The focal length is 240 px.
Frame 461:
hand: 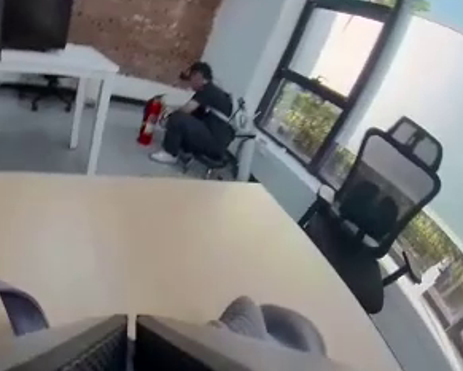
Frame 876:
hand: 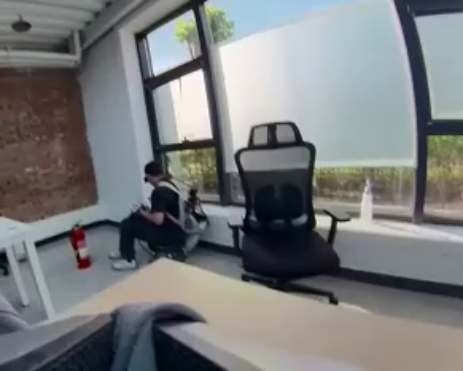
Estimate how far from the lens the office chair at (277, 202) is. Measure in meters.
around 1.6 m

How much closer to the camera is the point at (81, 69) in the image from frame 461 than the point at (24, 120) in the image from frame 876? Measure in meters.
1.3 m

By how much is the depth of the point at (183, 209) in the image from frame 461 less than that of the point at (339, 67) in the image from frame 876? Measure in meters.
1.5 m

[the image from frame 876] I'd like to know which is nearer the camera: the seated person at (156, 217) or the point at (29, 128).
the seated person at (156, 217)

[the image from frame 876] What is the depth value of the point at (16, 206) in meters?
around 2.1 m

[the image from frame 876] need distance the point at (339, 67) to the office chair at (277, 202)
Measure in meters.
around 1.2 m

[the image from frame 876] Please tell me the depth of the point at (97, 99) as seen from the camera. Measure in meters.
around 2.7 m

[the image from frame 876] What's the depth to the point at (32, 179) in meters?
around 2.3 m

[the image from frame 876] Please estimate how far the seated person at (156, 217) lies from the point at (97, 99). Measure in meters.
around 2.0 m

